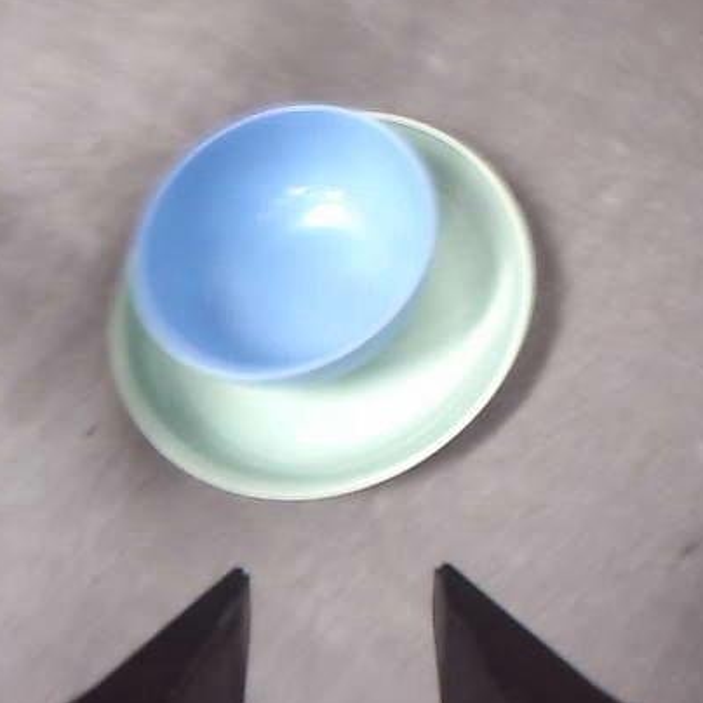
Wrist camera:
The green plate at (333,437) lies roughly 0.232 meters from the fingertips.
The blue bowl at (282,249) lies roughly 0.290 meters from the fingertips.
